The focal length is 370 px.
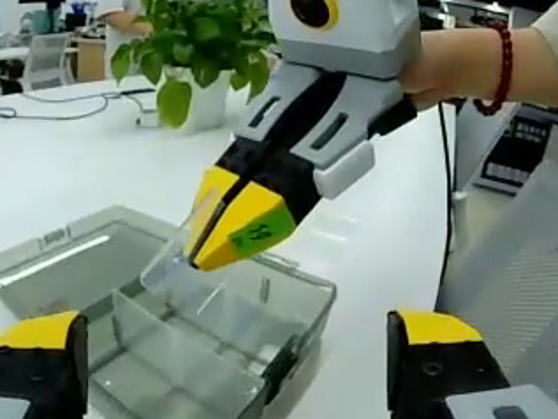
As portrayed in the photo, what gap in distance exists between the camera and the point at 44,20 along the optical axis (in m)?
2.982

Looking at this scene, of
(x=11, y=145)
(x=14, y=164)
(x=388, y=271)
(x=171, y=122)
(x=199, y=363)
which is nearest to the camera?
(x=199, y=363)

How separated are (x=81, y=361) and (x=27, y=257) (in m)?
0.228

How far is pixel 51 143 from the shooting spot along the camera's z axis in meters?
0.568

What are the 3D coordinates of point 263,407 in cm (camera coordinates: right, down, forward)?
(-0.6, 11.5, 19.2)

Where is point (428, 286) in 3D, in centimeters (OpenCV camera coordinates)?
(15.2, 8.1, 35.0)

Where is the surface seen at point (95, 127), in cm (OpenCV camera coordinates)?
(-37.8, -16.3, 68.8)

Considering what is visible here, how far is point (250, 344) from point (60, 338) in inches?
7.60

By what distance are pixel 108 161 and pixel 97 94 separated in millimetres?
585

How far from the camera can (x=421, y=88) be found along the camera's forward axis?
0.212 meters

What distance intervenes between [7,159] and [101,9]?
1135 millimetres

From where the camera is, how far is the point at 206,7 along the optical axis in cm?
63.0

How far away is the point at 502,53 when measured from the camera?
204 millimetres

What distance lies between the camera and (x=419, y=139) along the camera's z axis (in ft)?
2.980

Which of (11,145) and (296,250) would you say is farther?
(11,145)

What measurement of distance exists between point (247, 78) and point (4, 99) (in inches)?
29.25

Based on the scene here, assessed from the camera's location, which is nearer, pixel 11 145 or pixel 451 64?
pixel 451 64

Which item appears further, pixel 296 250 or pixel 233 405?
pixel 296 250

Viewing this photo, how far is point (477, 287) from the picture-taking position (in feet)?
0.972

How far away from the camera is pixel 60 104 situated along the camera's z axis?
0.830 m

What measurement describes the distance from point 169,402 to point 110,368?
4.8 centimetres

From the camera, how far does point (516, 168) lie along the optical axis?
2.771m

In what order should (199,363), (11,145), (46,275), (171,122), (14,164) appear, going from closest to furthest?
(199,363)
(46,275)
(14,164)
(11,145)
(171,122)
